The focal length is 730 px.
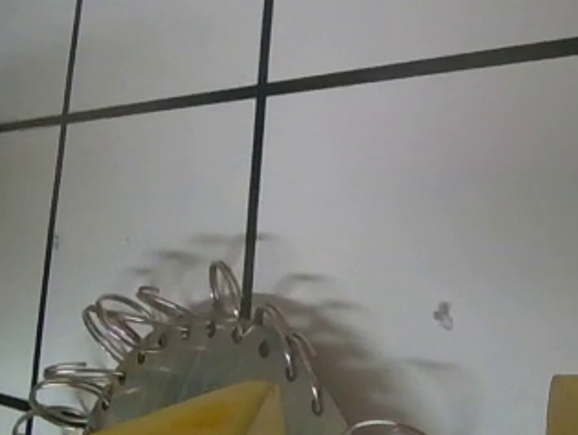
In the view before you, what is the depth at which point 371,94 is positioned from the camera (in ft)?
0.588

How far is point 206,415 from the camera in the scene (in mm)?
83

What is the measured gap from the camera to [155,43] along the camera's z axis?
24.2 centimetres

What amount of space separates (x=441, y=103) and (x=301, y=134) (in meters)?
0.043

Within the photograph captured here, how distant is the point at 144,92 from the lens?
9.57 inches

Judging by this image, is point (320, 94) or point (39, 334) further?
point (39, 334)

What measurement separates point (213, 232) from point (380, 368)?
0.223 feet

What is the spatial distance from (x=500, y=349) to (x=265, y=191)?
0.262ft

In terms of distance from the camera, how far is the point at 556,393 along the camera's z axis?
0.276ft

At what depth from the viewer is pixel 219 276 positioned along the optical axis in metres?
0.210

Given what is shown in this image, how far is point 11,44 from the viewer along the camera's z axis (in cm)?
30.8

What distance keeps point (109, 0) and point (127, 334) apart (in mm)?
117

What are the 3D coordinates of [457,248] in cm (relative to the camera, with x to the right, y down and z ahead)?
(3.7, 0.7, 15.9)

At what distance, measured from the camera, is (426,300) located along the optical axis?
16.3 centimetres

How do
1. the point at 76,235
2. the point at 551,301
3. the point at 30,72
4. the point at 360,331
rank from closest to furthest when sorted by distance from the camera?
1. the point at 551,301
2. the point at 360,331
3. the point at 76,235
4. the point at 30,72

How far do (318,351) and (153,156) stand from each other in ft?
0.294

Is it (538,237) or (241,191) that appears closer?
(538,237)

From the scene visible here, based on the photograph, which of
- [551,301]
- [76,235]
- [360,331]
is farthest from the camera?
[76,235]

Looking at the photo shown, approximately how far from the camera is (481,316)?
0.154 m

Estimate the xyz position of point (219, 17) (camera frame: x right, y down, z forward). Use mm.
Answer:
(-21, -61, 222)

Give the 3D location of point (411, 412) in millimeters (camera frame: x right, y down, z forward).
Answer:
(28, 43, 164)

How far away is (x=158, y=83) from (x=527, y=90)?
0.424ft

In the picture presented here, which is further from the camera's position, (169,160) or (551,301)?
(169,160)
